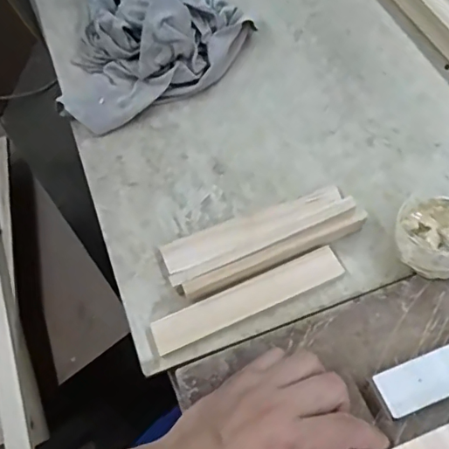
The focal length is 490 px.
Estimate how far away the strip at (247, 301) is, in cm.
38.7
